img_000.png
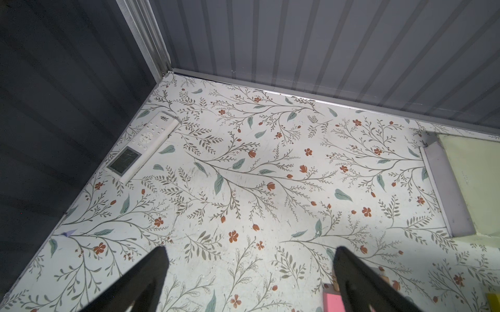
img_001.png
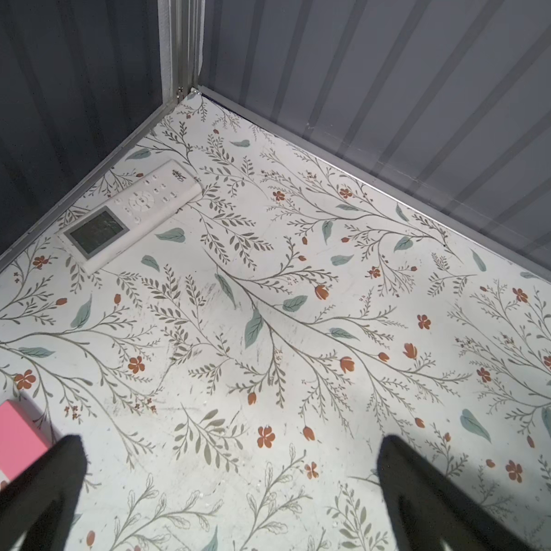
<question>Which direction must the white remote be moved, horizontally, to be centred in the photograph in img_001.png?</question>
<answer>right</answer>
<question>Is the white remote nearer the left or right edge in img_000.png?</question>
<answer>left</answer>
